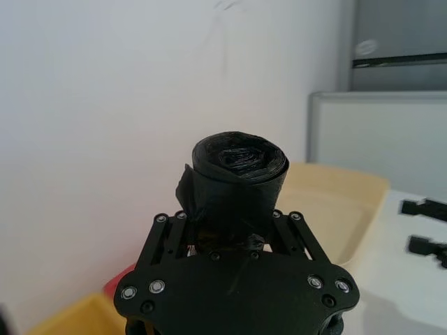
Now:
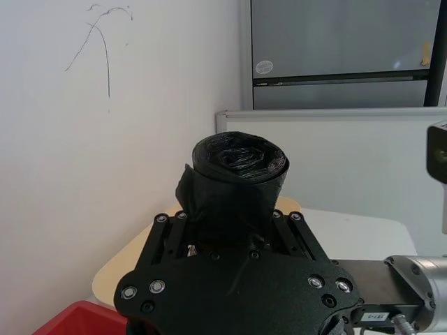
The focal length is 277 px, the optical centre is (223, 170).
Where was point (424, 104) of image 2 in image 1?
out of view
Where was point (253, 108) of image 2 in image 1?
[351, 89]
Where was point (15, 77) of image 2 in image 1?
[166, 64]
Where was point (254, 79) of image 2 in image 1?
[353, 61]
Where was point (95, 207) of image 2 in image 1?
hidden
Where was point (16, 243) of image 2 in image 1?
[158, 183]
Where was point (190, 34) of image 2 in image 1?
[292, 19]
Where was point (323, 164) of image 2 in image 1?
[423, 149]
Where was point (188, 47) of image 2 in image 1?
[290, 32]
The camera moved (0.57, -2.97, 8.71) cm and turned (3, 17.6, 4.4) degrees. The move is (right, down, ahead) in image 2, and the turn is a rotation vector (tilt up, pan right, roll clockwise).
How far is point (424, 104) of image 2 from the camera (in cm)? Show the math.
In image 1: out of view, so can't triangulate
Depth by eye ~ 91.5 cm
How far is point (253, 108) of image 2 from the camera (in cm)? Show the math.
In image 1: (351, 89)
Lens distortion: small
With the camera's turn undone = (351, 89) rotated by (-3, -17.6, -4.4) degrees = (252, 105)
Disparity in y = 105 - 108 = -3 px, too small to triangulate
Depth by eye ~ 109.4 cm
